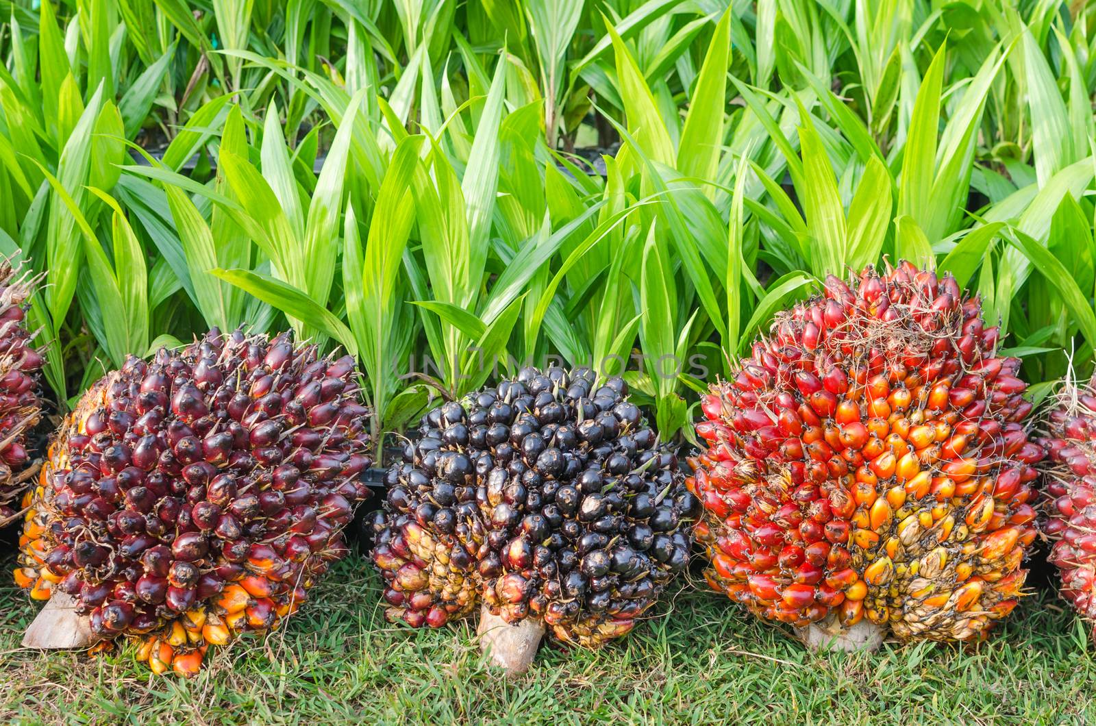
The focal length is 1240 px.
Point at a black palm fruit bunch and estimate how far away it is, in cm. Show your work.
Position in the image: (201, 494)
Edge pixels: (33, 596), (352, 368)
Size in pixels = √((352 − 33)² + (596 − 368)²) = 392 px
True size ≈ 36.6 cm
Depth = focal length × true size / size in pixels = 1240 × 36.6 / 392 = 115.8 cm
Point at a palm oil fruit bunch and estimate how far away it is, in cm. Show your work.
Position in the image: (873, 463)
Edge pixels: (847, 631), (902, 262)
Size in pixels = √((902 − 847)² + (631 − 262)²) = 373 px
True size ≈ 35.1 cm
Depth = focal length × true size / size in pixels = 1240 × 35.1 / 373 = 116.7 cm
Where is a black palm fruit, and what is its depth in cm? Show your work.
Position in the image: (536, 510)
Edge pixels: (376, 530), (692, 494)
Size in pixels = √((692 − 376)² + (530 − 494)²) = 318 px
True size ≈ 30.3 cm
Depth = focal length × true size / size in pixels = 1240 × 30.3 / 318 = 118.2 cm
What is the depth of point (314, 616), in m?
1.284
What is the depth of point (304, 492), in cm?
117.3
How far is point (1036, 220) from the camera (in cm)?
134.9
